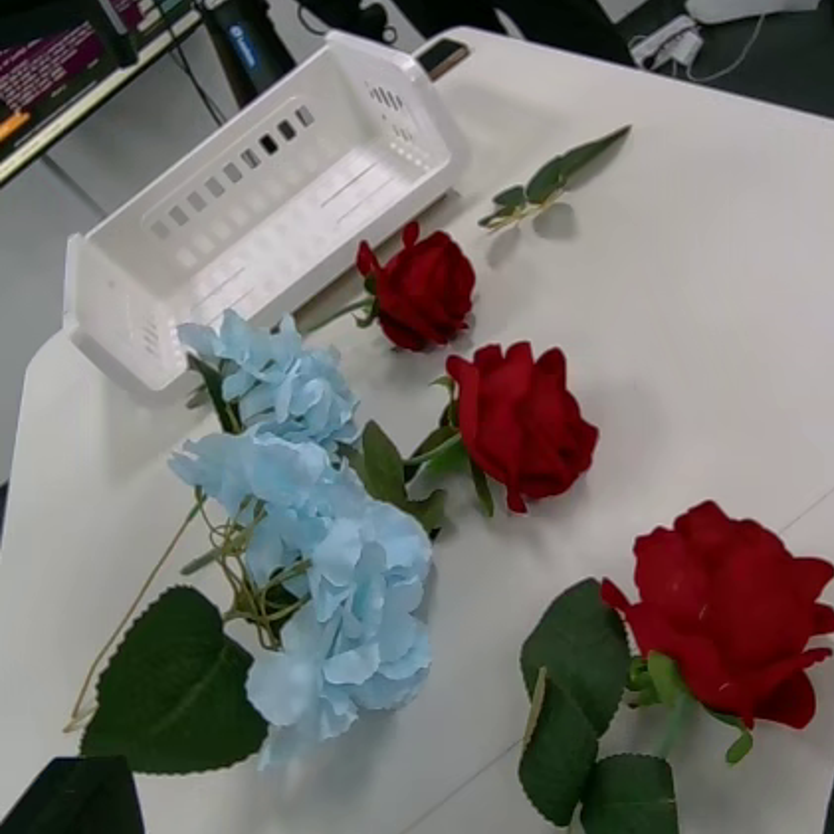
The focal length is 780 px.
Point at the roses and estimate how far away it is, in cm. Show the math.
Pixel: (731, 609)
Edges: (634, 562), (817, 664)
Span in the image = √((817 - 634)² + (664 - 562)²) = 210 px
True span ≈ 7.1 cm
Distance from the camera = focal length · true span / span in the image = 780 · 7.1 / 210 = 26.4 cm
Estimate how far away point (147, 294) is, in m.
0.855
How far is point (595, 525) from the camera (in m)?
0.392
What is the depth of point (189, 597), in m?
0.367
